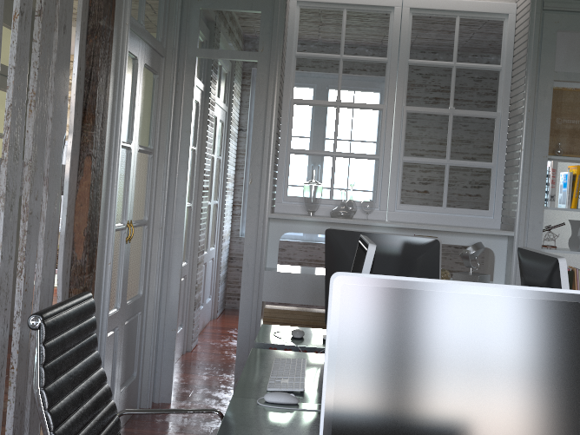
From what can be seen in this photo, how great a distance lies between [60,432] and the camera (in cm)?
185

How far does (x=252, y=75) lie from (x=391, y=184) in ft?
12.9

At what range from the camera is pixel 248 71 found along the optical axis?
8.42 meters

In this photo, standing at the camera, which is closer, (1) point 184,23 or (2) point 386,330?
(2) point 386,330

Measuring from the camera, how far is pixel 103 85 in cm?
318

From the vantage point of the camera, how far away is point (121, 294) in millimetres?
3969

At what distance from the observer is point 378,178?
5.00m

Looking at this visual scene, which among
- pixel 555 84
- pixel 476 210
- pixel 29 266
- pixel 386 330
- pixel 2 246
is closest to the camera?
pixel 386 330

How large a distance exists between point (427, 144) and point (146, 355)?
222 centimetres

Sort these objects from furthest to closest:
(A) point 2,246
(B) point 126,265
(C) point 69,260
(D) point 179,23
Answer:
(D) point 179,23, (B) point 126,265, (C) point 69,260, (A) point 2,246

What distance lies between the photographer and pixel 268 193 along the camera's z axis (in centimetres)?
469

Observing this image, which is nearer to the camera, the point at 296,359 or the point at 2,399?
the point at 2,399

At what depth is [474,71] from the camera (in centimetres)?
497

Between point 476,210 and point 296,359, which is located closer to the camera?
point 296,359

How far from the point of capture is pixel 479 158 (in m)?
4.99

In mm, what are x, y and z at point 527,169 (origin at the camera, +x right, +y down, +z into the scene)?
(1421, -287, 4609)

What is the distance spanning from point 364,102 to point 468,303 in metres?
3.70

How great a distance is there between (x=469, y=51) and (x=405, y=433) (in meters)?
3.98

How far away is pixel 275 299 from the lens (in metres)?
4.72

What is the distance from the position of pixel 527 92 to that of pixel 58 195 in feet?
9.70

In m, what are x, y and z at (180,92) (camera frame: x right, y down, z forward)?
(-0.67, -0.76, 4.66)

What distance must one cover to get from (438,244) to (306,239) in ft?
18.6

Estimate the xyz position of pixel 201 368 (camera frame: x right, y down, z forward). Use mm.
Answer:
(-655, 1110, 5696)
